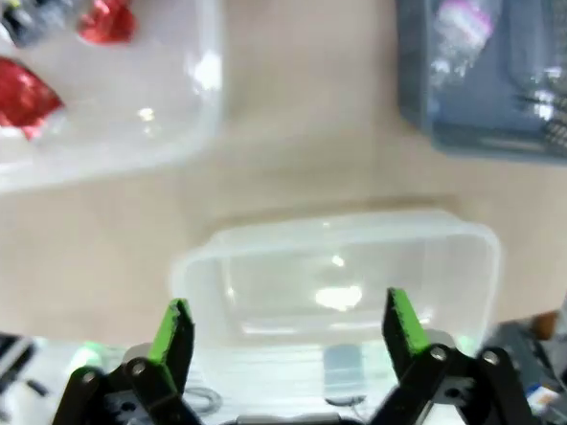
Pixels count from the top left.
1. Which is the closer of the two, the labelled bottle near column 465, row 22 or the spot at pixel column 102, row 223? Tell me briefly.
Looks like the labelled bottle near column 465, row 22.
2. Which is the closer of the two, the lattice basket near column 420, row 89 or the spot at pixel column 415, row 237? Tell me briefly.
Looks like the lattice basket near column 420, row 89.
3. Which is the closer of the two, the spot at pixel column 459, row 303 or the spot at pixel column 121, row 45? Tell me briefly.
Looks like the spot at pixel column 121, row 45.
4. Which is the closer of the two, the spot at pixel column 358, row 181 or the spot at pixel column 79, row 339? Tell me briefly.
Looks like the spot at pixel column 358, row 181.
